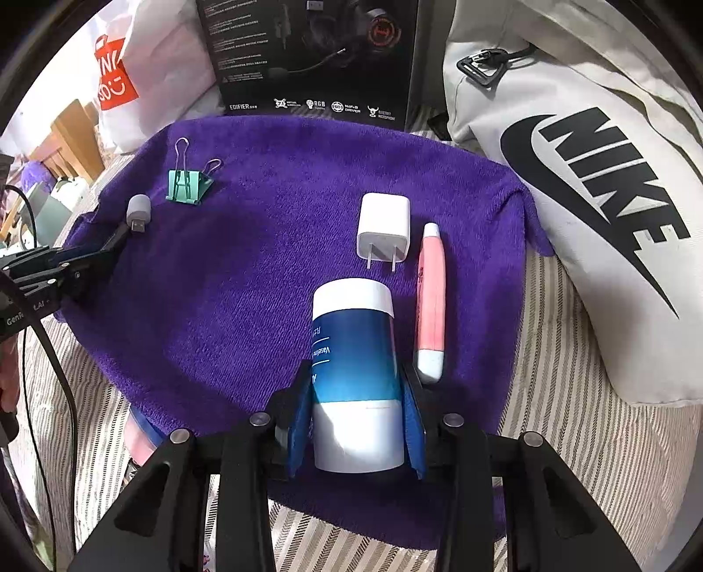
the white charger - width:
2.7 centimetres
viewer distance to the blue-and-white Vaseline tube at pixel 352,352:
9.6 centimetres
farther one between the purple towel and the pink pen-like tube at pixel 431,304:
the purple towel
